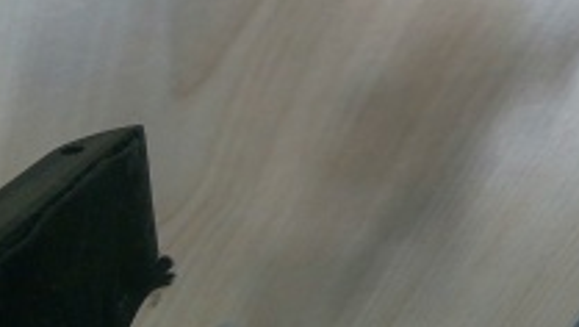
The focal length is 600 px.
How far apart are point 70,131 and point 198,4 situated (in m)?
0.046

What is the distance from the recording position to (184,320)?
6.76 inches

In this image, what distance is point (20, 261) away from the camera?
68 mm

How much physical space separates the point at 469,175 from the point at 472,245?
0.019 m

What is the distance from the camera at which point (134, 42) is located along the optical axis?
147 mm

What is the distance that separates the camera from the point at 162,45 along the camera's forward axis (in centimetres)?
14.6

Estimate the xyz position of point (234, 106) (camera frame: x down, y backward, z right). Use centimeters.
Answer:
(-1.4, -14.8, -1.3)

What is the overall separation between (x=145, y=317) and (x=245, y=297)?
0.091 feet

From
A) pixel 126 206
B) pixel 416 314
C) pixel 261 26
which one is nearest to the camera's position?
pixel 126 206

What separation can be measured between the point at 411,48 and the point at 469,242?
2.08 inches

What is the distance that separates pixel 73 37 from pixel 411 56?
3.14 inches

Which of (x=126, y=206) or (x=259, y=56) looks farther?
(x=259, y=56)

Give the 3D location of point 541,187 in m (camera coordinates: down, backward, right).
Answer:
(0.006, -0.143, 0.063)

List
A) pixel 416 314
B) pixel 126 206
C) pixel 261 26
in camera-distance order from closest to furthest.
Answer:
1. pixel 126 206
2. pixel 261 26
3. pixel 416 314

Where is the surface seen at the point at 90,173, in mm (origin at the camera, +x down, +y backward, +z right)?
(1, -81, -25)

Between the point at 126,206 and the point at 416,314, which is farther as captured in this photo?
the point at 416,314

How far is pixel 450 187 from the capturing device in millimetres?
147

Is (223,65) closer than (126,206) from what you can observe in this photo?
No

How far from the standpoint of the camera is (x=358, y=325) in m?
0.165

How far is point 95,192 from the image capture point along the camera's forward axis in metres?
0.082

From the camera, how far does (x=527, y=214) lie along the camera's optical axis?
146 millimetres

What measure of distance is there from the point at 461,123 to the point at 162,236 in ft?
0.268

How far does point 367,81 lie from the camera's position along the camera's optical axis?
141 mm
